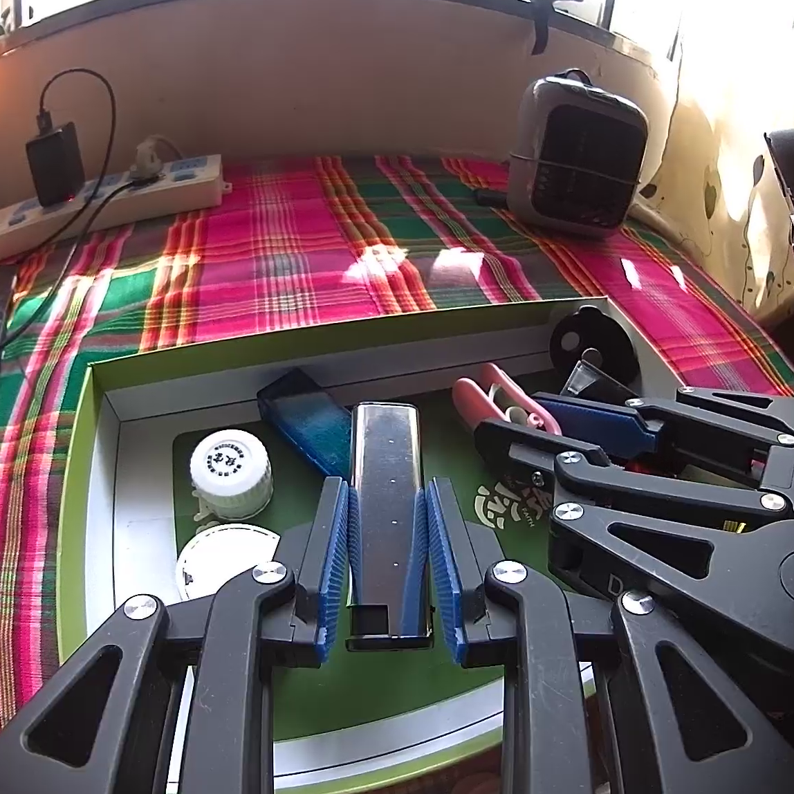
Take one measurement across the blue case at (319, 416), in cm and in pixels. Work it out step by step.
Physical span ≈ 2.2 cm
Endpoints: (295, 445), (334, 400)
Apparent span = √((334 − 295)² + (445 − 400)²) = 60 px
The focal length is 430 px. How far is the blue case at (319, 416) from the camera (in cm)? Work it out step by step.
Depth = focal length × physical span ÷ apparent span = 430 × 2.2 ÷ 60 = 15.8 cm
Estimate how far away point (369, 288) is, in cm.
24.0
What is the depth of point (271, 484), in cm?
14.1
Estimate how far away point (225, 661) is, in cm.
5.4
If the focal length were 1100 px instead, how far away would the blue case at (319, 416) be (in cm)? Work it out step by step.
Depth = focal length × physical span ÷ apparent span = 1100 × 2.2 ÷ 60 = 40.3 cm
